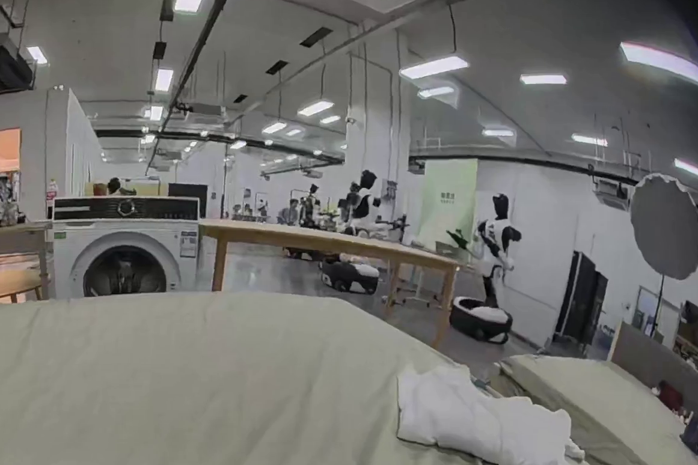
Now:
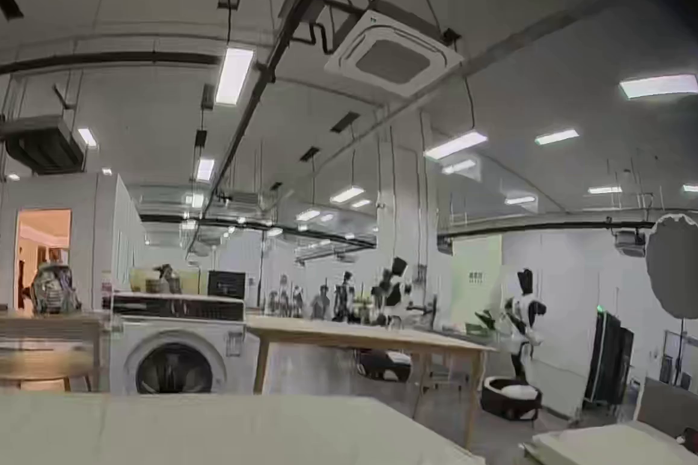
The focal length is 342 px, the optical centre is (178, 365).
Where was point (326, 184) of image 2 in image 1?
[293, 97]
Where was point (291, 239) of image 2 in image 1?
[255, 153]
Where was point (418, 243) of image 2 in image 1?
[389, 160]
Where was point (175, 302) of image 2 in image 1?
[122, 202]
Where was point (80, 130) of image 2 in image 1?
[28, 47]
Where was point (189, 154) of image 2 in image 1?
[147, 66]
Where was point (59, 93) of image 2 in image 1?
[5, 12]
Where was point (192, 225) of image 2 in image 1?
[151, 139]
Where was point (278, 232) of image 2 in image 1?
[242, 145]
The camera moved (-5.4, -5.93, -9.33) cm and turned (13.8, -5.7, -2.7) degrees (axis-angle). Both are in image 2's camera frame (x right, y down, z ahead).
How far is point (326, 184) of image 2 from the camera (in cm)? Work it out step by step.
In image 1: (293, 97)
Lens distortion: too large to triangulate
Depth by eye ~ 718.4 cm
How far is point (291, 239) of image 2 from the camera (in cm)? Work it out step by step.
In image 1: (255, 153)
Lens distortion: too large to triangulate
Depth by eye ~ 734.1 cm
